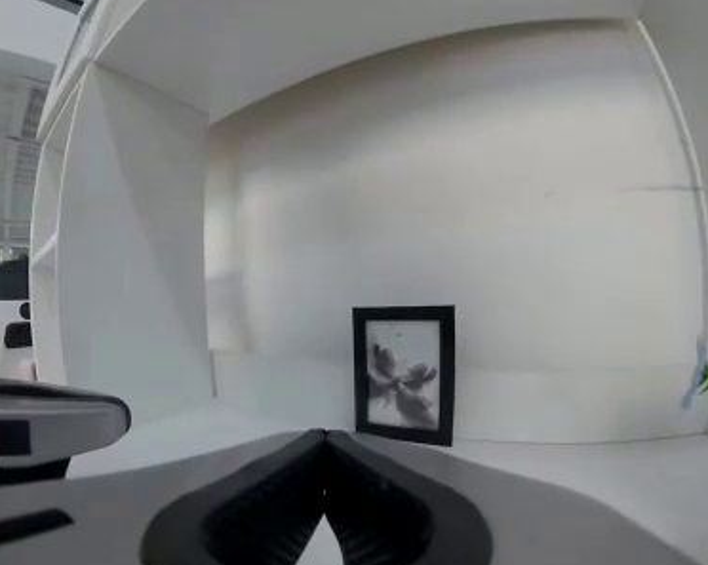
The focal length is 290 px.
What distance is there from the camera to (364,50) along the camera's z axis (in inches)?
13.41

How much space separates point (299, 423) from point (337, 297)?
185 millimetres

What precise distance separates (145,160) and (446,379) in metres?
0.486

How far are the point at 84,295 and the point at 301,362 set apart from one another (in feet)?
0.947

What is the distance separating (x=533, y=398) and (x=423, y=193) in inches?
10.88

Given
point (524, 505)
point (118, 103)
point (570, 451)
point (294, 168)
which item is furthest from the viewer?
point (294, 168)

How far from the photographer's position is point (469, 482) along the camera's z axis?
20.6 cm

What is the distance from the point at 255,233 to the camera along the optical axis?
1.630 ft

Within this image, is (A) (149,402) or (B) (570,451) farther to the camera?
(A) (149,402)

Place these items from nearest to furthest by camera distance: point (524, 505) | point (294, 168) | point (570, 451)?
point (524, 505) < point (570, 451) < point (294, 168)

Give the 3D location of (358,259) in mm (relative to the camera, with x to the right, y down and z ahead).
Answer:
(7, -33, 407)

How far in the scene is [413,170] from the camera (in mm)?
374

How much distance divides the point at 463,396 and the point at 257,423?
25.9cm

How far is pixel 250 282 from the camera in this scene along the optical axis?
0.500m

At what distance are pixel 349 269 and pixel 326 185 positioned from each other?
13.8 cm

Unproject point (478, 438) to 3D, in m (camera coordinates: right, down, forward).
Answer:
(0.139, 0.169, 0.280)

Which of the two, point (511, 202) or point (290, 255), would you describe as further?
point (290, 255)

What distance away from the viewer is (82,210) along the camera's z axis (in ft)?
0.851

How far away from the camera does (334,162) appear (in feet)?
1.404

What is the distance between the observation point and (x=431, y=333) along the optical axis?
0.291m

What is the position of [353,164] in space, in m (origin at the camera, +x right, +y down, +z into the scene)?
(0.000, -0.176, 0.413)

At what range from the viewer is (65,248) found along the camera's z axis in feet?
0.791
